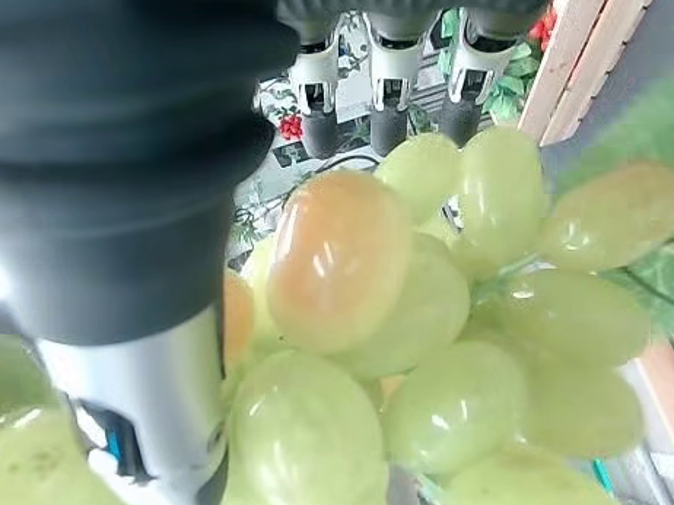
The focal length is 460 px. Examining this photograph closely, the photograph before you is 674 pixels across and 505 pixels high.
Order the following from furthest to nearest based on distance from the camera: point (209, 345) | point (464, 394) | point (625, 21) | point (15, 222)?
point (625, 21)
point (464, 394)
point (209, 345)
point (15, 222)

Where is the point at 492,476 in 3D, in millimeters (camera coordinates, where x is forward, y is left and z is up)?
(97, -33, -47)

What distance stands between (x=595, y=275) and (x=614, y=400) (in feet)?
0.106

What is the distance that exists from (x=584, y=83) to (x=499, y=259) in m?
0.752

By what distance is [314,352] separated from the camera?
0.353 ft

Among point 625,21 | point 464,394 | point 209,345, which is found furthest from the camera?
point 625,21

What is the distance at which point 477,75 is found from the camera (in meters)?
0.155

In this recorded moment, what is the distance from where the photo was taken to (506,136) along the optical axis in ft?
0.447

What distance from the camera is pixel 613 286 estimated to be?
12.4cm

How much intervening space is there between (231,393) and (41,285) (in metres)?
0.057

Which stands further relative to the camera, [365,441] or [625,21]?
[625,21]

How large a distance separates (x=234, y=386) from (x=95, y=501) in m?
0.036

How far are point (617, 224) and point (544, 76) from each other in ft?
2.216

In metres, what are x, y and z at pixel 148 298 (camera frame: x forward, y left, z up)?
(0.062, 0.026, -0.006)

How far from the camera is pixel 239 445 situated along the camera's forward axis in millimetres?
99

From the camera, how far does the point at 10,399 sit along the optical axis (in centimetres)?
11.6

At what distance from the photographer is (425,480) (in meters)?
0.112

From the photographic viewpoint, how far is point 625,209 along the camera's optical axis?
4.74 inches

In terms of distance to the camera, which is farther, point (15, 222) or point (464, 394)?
point (464, 394)

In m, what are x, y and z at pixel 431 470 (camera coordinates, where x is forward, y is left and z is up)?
(0.110, -0.022, -0.052)

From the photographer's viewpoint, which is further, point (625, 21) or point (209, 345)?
point (625, 21)

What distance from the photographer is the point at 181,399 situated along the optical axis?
75mm

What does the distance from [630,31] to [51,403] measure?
0.778 meters
